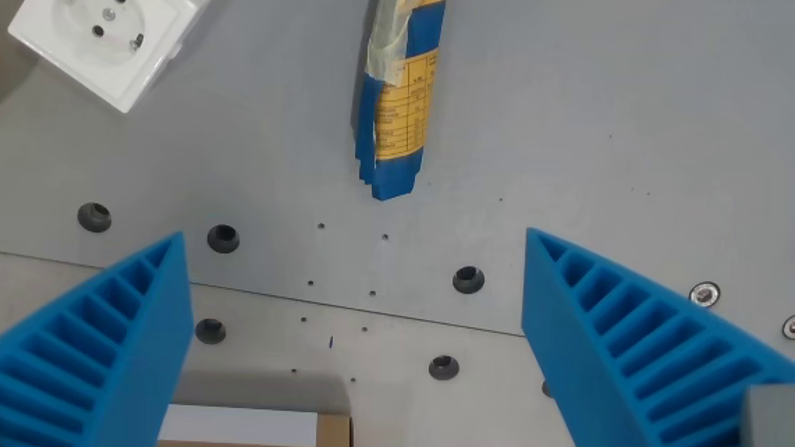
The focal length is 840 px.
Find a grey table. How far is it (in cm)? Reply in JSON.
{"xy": [600, 73], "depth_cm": 43.0}
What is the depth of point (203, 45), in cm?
42.2
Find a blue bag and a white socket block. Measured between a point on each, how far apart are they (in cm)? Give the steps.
Blue bag: pixel (407, 59), depth ~ 39.3 cm
White socket block: pixel (110, 7), depth ~ 38.2 cm
Difference in the image plane ~ 13.6 cm
Depth difference = 39.3 - 38.2 = 1.1 cm
Straight-line distance = sqrt(difference in the image plane**2 + depth difference**2) = sqrt(13.6**2 + 1.1**2) = 13.6 cm
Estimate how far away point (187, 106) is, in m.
0.436
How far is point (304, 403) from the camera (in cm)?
51.7
